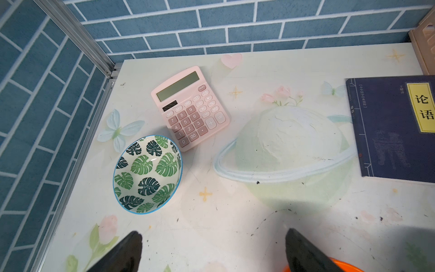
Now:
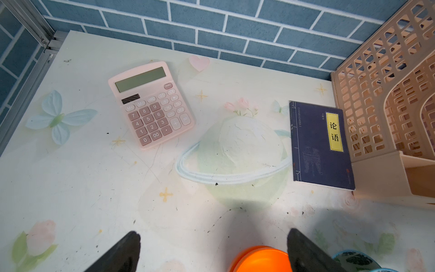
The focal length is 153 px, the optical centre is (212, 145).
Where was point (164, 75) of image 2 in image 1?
[197, 78]
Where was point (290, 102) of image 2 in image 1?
[347, 80]
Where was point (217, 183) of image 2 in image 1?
[258, 182]
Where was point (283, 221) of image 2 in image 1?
[351, 228]
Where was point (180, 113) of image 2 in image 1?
[215, 112]
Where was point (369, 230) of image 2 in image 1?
out of view
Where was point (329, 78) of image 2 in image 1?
[408, 39]
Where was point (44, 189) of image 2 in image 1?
[109, 189]
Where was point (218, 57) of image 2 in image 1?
[251, 50]
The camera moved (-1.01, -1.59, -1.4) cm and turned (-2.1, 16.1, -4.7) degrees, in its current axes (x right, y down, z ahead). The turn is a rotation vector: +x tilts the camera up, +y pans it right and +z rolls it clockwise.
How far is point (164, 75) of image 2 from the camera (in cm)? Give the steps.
Same point in image 1: (197, 78)
Lens distortion: small, but non-square pixels can throw off triangulation
Estimated depth ≈ 31.5 cm
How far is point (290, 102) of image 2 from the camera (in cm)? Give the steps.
Same point in image 1: (347, 80)
Lens distortion: small
With the camera's turn undone = (347, 80) rotated by (2.1, -16.1, 4.7) degrees = (290, 93)
Disparity in y = 93 − 102 = -9 px, too small to triangulate
Estimated depth ≈ 37.5 cm
